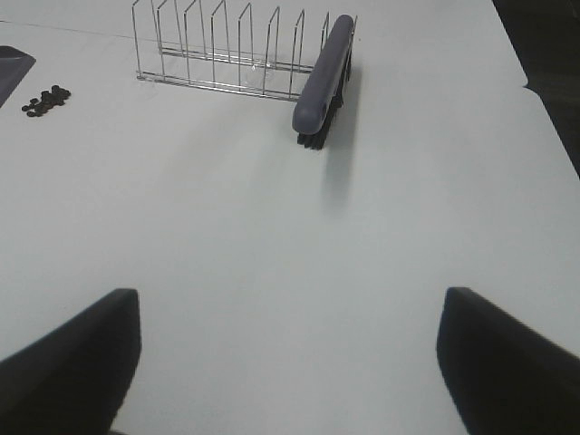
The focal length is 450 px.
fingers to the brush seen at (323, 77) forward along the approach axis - 37.0 cm
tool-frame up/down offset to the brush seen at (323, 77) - Up 2.6 cm
